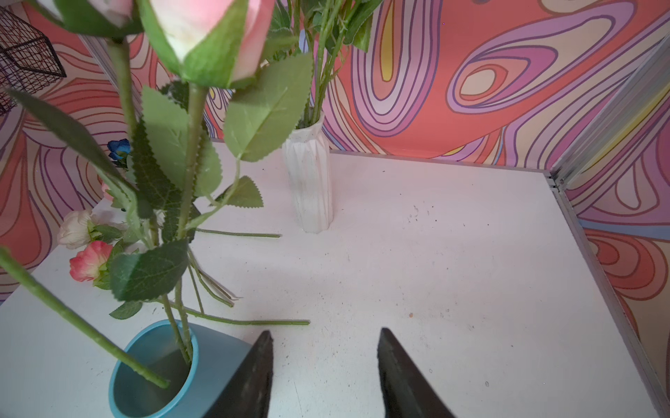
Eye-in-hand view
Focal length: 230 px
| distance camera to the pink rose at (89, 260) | 45.0 cm |
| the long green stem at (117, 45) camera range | 9.6 cm |
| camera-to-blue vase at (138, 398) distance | 20.7 cm |
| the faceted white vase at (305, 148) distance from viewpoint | 37.0 cm |
